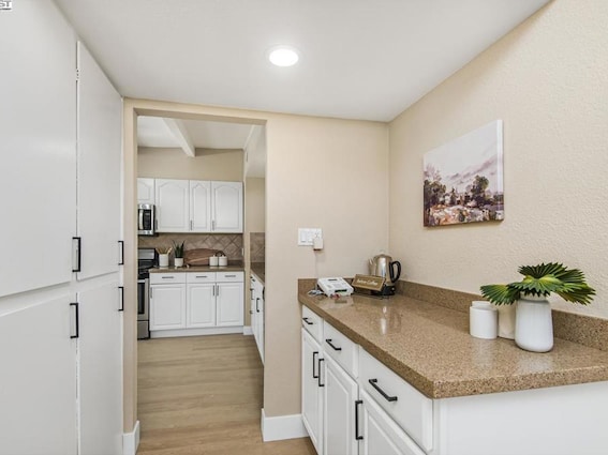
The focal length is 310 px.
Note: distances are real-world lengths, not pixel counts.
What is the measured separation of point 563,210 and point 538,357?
537mm

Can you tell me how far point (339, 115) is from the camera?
2.22 meters

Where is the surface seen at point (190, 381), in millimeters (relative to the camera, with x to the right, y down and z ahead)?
(-1043, 1410, 2784)

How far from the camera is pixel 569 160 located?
115cm

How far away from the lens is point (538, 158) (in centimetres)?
126

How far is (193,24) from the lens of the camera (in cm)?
126

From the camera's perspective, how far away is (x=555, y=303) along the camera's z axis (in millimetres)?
1194

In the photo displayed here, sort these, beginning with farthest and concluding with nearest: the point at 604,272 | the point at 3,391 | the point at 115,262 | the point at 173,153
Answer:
the point at 173,153, the point at 115,262, the point at 604,272, the point at 3,391

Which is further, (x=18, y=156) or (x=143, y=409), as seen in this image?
(x=143, y=409)

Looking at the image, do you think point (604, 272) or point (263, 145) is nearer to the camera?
point (604, 272)

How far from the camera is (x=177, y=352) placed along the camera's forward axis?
3.45m

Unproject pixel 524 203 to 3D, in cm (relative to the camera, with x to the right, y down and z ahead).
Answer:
(90, -10, 131)

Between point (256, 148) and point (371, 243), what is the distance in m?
1.71

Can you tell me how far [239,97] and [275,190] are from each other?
627 millimetres

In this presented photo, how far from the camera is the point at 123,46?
1.40 meters

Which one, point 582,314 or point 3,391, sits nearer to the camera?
point 3,391

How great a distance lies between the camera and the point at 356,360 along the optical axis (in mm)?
1306

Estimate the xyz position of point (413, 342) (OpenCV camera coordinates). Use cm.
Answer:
(39, 41, 114)

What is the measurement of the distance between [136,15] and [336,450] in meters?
2.11

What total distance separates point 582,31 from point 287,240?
5.54 feet

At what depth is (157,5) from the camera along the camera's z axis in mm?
1162

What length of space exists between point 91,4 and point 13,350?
1.24 metres

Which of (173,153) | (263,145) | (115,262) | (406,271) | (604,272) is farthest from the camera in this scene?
(173,153)
